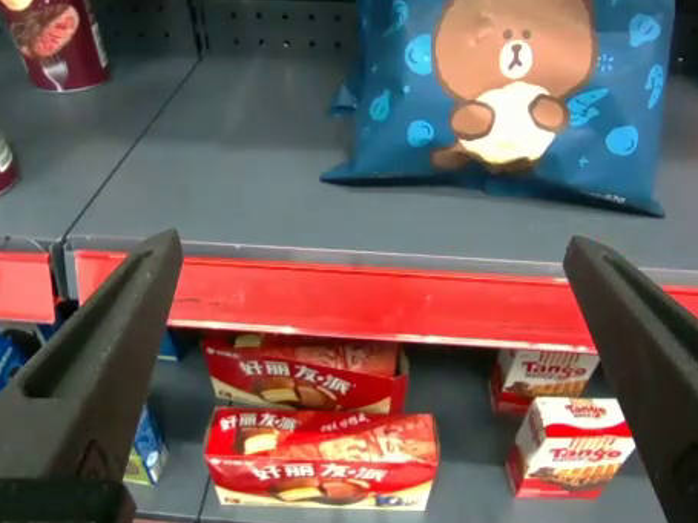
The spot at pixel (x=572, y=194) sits 12 inches from the camera.
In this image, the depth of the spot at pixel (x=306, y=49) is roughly 20 inches.
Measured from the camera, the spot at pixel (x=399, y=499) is 22 inches away.
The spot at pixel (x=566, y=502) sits 24 inches from the camera.
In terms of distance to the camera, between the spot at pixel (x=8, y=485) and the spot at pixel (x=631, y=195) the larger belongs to the spot at pixel (x=631, y=195).
